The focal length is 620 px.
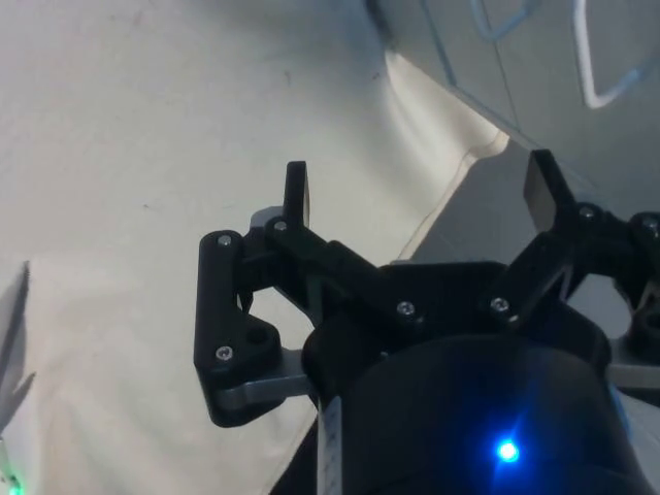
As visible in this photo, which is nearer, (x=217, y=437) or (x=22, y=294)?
(x=22, y=294)

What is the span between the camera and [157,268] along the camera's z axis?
58.7 cm

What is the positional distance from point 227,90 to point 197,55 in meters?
0.04

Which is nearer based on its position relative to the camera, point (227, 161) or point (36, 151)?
point (36, 151)

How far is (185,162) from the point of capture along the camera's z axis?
53.1 centimetres

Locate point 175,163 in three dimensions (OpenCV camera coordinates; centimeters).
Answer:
(-13.1, -8.0, 52.8)

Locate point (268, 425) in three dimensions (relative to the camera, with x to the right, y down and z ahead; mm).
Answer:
(-85, 221, 834)

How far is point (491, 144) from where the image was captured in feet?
2.23

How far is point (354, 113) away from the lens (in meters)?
0.58

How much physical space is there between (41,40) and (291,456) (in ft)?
2.19

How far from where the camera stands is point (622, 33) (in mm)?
258

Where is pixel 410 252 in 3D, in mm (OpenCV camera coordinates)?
(95, -8, 754)

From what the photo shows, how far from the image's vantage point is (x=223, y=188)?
22.30 inches

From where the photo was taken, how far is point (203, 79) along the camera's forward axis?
0.49m

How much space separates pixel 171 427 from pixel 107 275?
25.3cm

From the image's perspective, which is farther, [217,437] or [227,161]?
[217,437]

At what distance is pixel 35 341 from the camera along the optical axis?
0.56m

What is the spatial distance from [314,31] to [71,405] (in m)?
0.43

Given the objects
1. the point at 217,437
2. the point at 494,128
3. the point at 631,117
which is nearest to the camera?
the point at 631,117

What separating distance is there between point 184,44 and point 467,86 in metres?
0.21

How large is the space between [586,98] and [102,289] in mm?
447

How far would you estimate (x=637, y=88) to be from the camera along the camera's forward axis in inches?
10.98

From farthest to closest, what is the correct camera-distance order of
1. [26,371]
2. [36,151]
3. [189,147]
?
[26,371]
[189,147]
[36,151]
